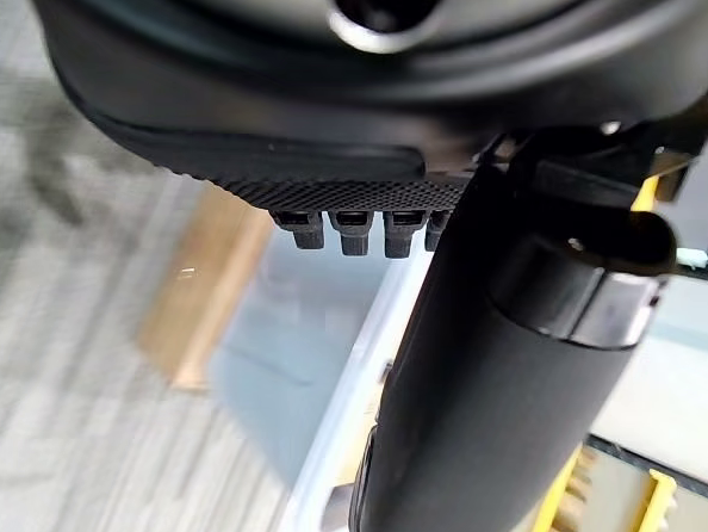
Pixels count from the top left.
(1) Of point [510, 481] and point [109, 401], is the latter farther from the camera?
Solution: Yes.
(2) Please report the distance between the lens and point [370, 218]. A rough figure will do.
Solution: Approx. 15 cm.
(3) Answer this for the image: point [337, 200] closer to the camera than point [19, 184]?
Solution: Yes.
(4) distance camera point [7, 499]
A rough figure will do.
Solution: Approx. 55 cm.
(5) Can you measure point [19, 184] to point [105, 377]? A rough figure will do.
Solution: Approx. 32 cm.
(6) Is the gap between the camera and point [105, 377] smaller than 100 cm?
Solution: Yes.
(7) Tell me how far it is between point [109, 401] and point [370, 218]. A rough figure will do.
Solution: Approx. 69 cm.
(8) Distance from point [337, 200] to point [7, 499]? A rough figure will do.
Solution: Approx. 78 cm.
